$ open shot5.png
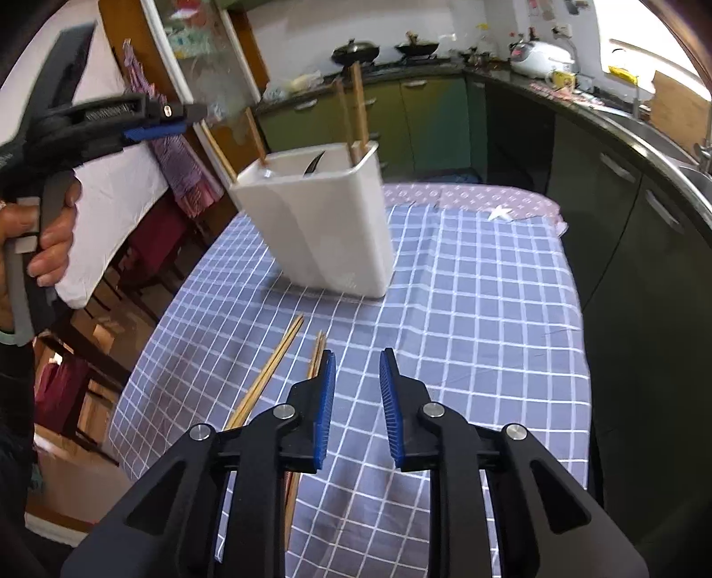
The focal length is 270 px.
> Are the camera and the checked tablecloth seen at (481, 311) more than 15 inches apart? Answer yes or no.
no
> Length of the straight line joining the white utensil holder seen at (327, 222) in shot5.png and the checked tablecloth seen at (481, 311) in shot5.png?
around 7.0 inches
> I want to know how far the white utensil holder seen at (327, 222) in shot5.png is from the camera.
around 9.3 inches
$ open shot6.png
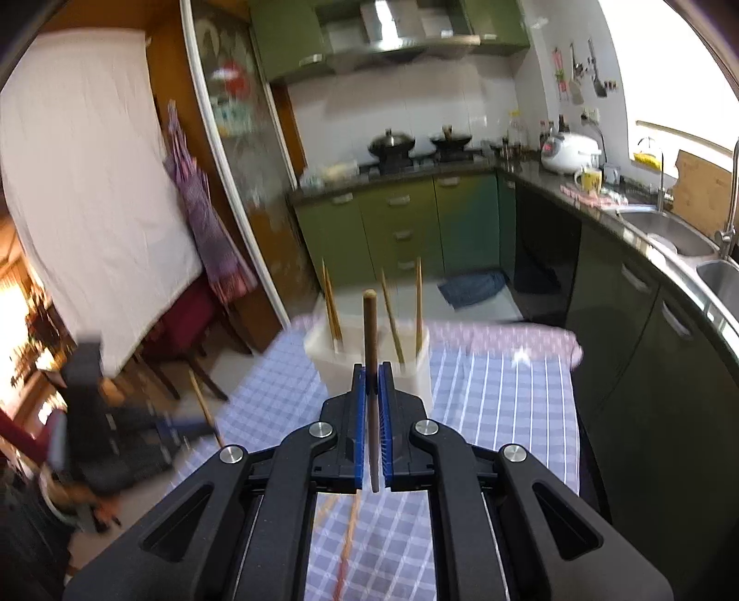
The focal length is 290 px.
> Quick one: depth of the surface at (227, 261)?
around 48.3 inches
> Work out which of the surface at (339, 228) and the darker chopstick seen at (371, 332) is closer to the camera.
the darker chopstick seen at (371, 332)
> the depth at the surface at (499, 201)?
around 59.5 inches
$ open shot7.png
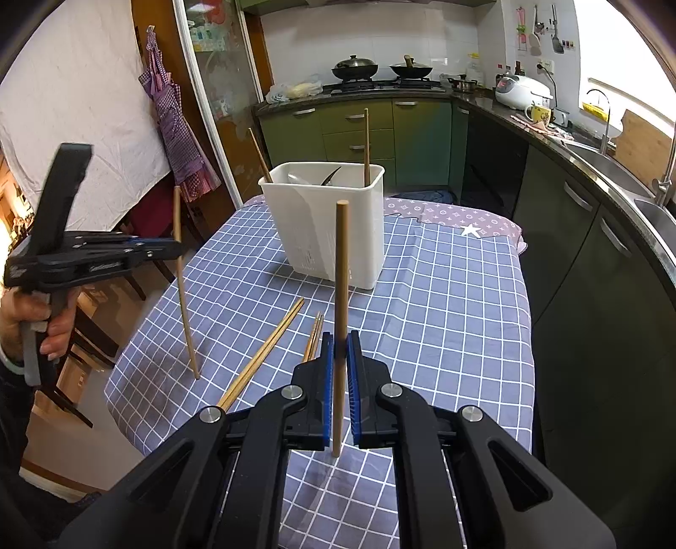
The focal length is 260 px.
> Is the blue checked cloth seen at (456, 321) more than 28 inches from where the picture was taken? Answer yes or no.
no
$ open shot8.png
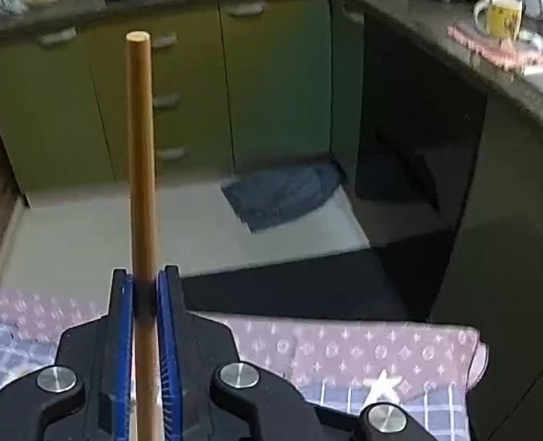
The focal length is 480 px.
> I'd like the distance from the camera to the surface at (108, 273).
around 61.0 inches
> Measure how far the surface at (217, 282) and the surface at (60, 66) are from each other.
around 35.8 inches
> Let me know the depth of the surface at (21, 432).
around 2.5 inches
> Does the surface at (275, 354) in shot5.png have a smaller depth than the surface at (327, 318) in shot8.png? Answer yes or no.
yes
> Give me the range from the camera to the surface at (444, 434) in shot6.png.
around 2.9 inches
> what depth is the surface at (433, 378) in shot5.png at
around 9.3 inches
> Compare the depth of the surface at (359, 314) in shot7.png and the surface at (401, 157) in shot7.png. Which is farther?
the surface at (401, 157) in shot7.png
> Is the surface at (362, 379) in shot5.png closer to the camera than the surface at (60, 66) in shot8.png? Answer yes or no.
yes
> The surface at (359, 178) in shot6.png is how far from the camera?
around 66.9 inches
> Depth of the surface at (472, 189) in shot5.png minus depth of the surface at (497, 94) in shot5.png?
around -17.7 inches
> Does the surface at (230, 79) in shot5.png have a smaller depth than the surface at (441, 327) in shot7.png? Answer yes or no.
no
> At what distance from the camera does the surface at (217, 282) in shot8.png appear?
around 60.6 inches
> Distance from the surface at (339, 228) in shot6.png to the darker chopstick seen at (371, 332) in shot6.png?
around 68.0 inches
